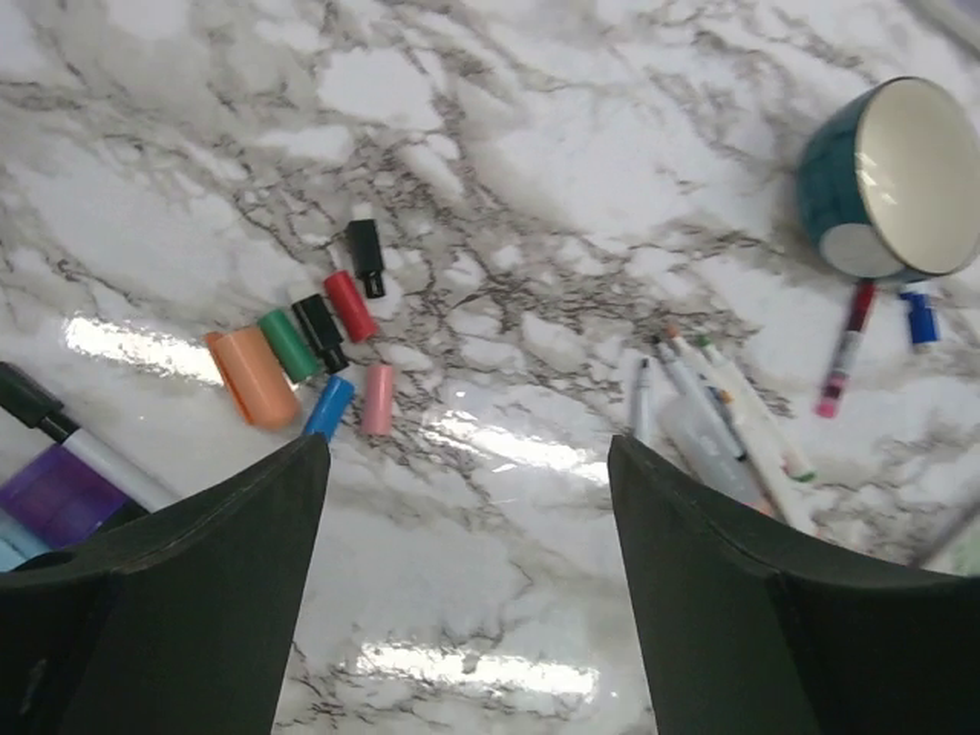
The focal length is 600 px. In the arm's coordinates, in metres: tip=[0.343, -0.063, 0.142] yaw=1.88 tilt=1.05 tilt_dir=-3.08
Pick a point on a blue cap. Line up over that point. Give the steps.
Blue cap: at (339, 394)
Spot straight below the gripper: (369, 451)
Error right in the picture ≈ -0.015 m
Error up in the picture ≈ 0.025 m
Picture right, in the arm's axes = (cos(yaw), sin(yaw)) = (cos(1.88), sin(1.88)) = (-0.304, 0.953)
Picture up, in the arm's axes = (-sin(yaw), cos(yaw)) = (-0.953, -0.304)
Move = error right · picture right + error up · picture up = -0.015 · (-0.304, 0.953) + 0.025 · (-0.953, -0.304) = (-0.019, -0.022) m
Goal = tip + move = (0.343, -0.063) + (-0.019, -0.022) = (0.324, -0.085) m
Distance to move = √((-0.019)² + (-0.022)²) = 0.029 m
Lined up before the move (within 0.02 m)? 0.029 ≥ 0.02, so no
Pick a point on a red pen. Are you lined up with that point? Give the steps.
Red pen: at (846, 356)
Spot straight below the gripper: (369, 451)
Error right in the picture ≈ 0.294 m
Error up in the picture ≈ 0.057 m
Picture right, in the arm's axes = (cos(yaw), sin(yaw)) = (cos(1.88), sin(1.88)) = (-0.304, 0.953)
Picture up, in the arm's axes = (-sin(yaw), cos(yaw)) = (-0.953, -0.304)
Move = error right · picture right + error up · picture up = 0.294 · (-0.304, 0.953) + 0.057 · (-0.953, -0.304) = (-0.144, 0.263) m
Goal = tip + move = (0.343, -0.063) + (-0.144, 0.263) = (0.199, 0.200) m
Distance to move = √((-0.144)² + 0.263²) = 0.300 m
Lined up (within 0.02 m)? 0.300 ≥ 0.02, so no
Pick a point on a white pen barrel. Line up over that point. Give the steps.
White pen barrel: at (83, 444)
Spot straight below the gripper: (369, 451)
Error right in the picture ≈ -0.107 m
Error up in the picture ≈ 0.003 m
Picture right, in the arm's axes = (cos(yaw), sin(yaw)) = (cos(1.88), sin(1.88)) = (-0.304, 0.953)
Picture up, in the arm's axes = (-sin(yaw), cos(yaw)) = (-0.953, -0.304)
Move = error right · picture right + error up · picture up = -0.107 · (-0.304, 0.953) + 0.003 · (-0.953, -0.304) = (0.030, -0.103) m
Goal = tip + move = (0.343, -0.063) + (0.030, -0.103) = (0.373, -0.166) m
Distance to move = √(0.030² + (-0.103)²) = 0.107 m
Lined up before the move (within 0.02 m)? 0.107 ≥ 0.02, so no
